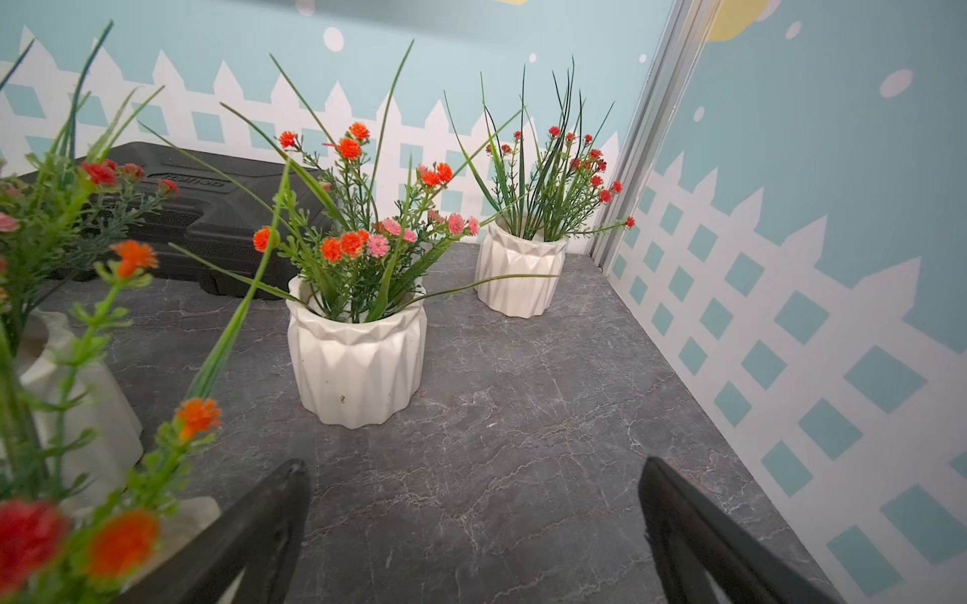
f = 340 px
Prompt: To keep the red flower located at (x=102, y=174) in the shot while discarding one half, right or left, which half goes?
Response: right

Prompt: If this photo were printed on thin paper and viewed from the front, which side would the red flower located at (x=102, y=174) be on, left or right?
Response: left

